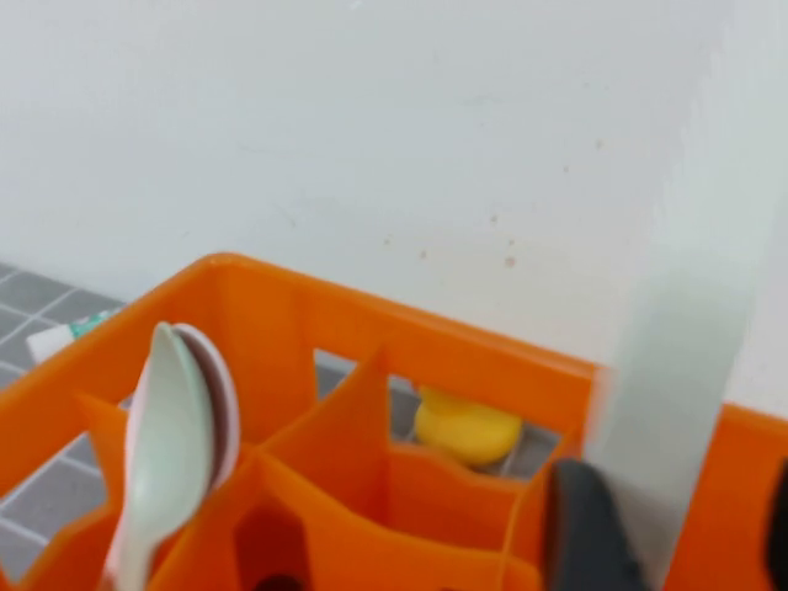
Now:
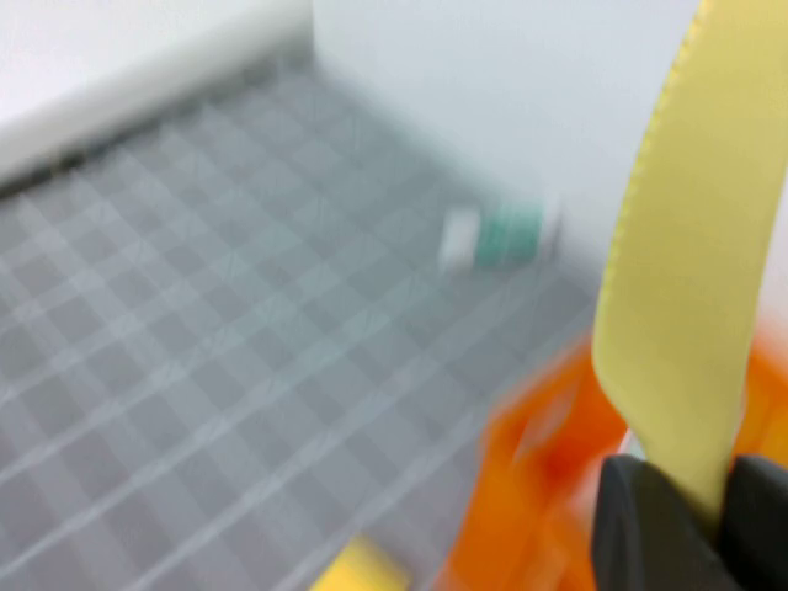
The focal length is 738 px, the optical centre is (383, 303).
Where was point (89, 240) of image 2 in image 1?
out of view
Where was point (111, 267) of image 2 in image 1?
out of view
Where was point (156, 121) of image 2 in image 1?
out of view
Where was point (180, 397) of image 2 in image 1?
out of view
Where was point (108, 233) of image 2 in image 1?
out of view
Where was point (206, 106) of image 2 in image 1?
out of view
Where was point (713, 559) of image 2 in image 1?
on the gripper
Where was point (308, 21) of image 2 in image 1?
out of view
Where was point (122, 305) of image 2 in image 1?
out of view
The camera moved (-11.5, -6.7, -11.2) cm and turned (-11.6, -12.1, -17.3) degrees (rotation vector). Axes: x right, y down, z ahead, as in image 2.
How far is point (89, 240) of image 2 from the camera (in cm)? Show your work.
Match in image 1: out of view, so can't triangulate
Depth by eye ~ 53.1 cm
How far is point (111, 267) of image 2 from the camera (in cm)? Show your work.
Match in image 1: out of view, so can't triangulate
Depth by eye ~ 51.8 cm
